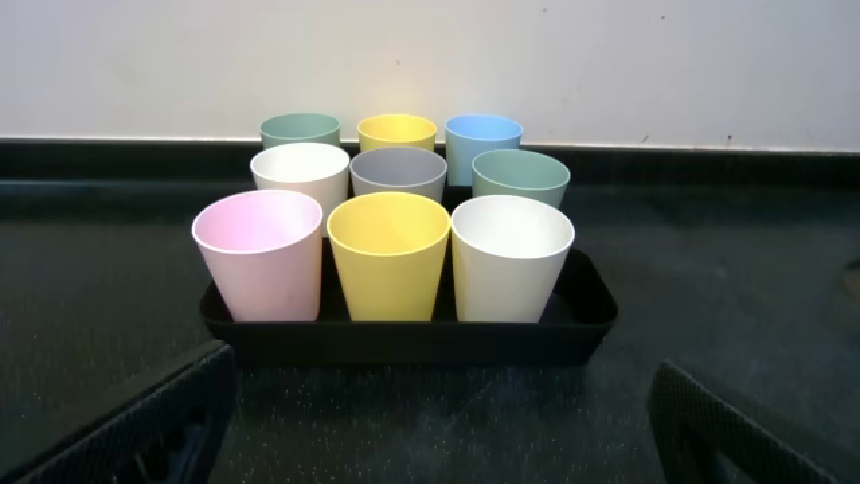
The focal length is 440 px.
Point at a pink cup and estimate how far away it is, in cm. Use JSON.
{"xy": [258, 229], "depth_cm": 27.8}
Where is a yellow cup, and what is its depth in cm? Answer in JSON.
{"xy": [390, 226], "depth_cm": 29.6}
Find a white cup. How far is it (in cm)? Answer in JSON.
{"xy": [512, 239], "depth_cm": 30.1}
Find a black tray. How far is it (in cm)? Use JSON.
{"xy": [556, 342], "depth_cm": 26.9}
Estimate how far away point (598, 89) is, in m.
0.46
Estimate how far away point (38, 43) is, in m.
0.41
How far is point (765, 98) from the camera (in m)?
0.48
